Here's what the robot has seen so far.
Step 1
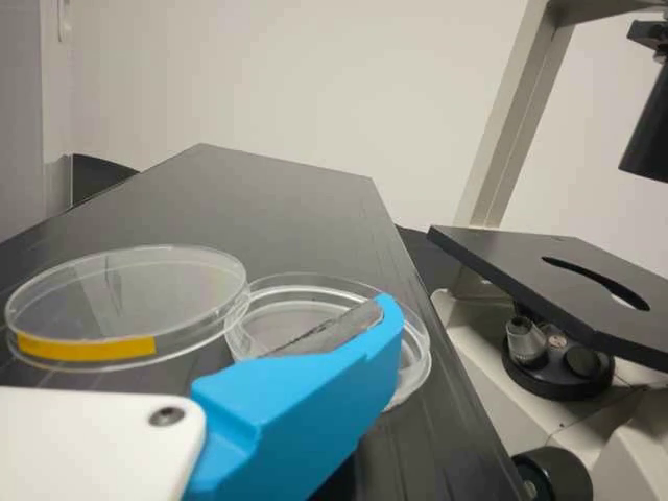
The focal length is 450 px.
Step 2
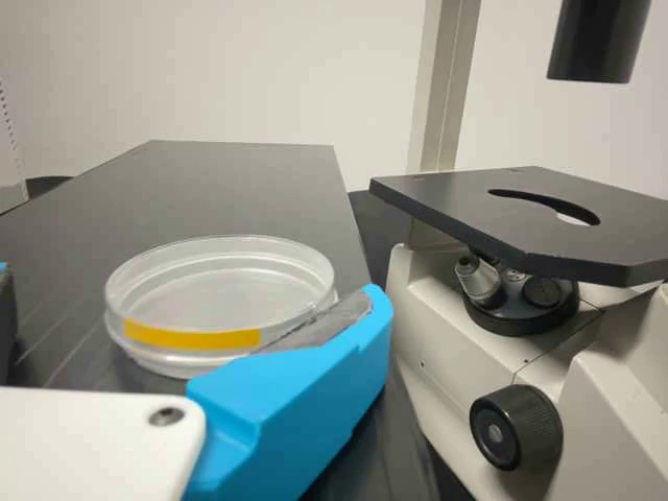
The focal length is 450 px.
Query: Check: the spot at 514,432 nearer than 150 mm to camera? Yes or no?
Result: No.
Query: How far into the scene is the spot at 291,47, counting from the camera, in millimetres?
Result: 956
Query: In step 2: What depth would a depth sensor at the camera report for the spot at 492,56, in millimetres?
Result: 982
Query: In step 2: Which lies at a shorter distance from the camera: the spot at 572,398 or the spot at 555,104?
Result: spot at 572,398
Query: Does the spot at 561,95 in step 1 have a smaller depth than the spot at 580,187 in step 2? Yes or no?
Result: No.
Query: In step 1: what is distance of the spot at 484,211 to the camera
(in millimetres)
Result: 429
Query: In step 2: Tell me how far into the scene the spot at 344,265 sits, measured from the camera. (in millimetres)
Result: 270
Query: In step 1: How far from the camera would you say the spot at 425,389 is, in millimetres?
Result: 191
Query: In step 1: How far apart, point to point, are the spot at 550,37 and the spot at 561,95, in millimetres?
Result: 700
